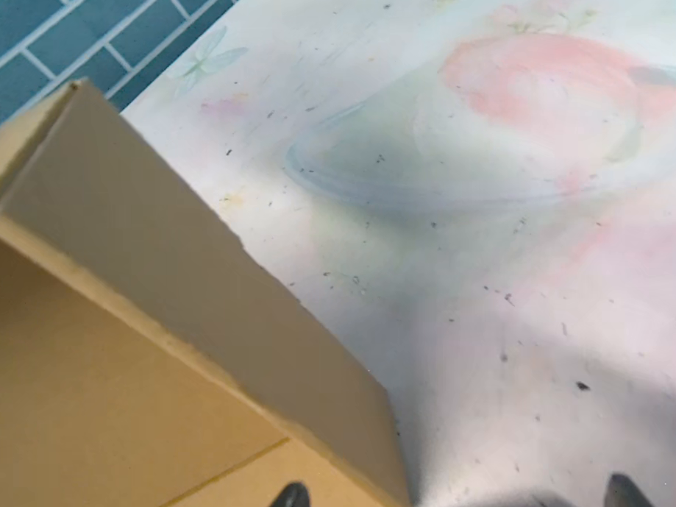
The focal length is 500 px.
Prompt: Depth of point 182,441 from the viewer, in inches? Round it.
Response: 8 inches.

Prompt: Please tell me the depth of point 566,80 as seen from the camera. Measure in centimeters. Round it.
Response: 26 centimeters.

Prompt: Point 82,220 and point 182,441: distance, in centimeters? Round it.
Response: 13 centimeters.

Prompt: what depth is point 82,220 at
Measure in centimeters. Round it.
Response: 11 centimeters.

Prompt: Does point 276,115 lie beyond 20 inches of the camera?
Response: No.

